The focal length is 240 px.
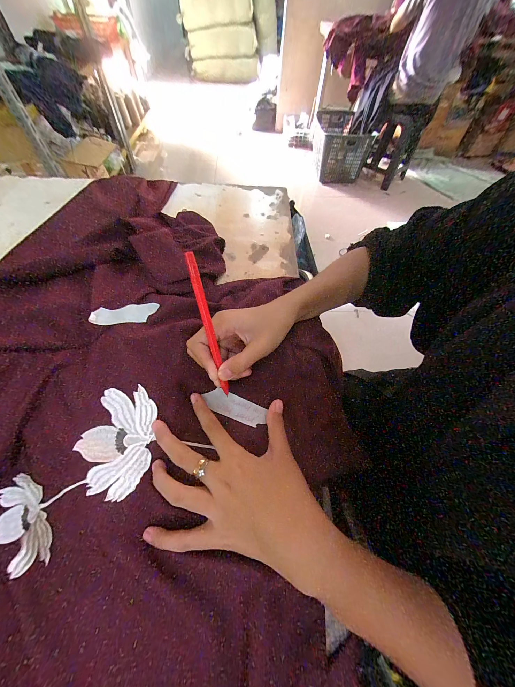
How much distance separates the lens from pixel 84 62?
1415 millimetres

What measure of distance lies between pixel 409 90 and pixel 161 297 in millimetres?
2476

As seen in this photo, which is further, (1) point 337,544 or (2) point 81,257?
(2) point 81,257

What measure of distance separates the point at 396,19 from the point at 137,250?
246.2 centimetres

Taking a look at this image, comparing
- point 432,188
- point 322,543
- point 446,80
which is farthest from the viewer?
point 432,188

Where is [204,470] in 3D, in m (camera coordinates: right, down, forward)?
(-0.044, 0.105, 0.195)

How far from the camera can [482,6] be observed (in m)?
1.452

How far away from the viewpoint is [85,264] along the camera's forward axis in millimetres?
309

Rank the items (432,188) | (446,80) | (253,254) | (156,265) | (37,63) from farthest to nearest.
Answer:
1. (432,188)
2. (446,80)
3. (37,63)
4. (253,254)
5. (156,265)

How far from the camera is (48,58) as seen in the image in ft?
3.765

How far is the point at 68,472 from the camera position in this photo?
19.1 centimetres

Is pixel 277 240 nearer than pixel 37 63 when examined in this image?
Yes

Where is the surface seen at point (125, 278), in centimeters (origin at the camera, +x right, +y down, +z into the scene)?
(-16.8, -8.3, 30.0)

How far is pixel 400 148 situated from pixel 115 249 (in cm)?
278.8

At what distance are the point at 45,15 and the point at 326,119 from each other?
1919 millimetres

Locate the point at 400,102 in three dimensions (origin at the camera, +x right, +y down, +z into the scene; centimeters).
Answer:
(102.4, -172.0, 168.8)

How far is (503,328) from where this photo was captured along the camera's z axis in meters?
0.270

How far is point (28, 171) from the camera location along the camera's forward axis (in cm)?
112.3

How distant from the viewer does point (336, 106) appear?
2028 mm

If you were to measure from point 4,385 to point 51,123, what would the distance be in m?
1.559

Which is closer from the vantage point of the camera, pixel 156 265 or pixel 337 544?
pixel 337 544

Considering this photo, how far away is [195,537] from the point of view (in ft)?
0.593

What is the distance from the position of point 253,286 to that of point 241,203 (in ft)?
0.755
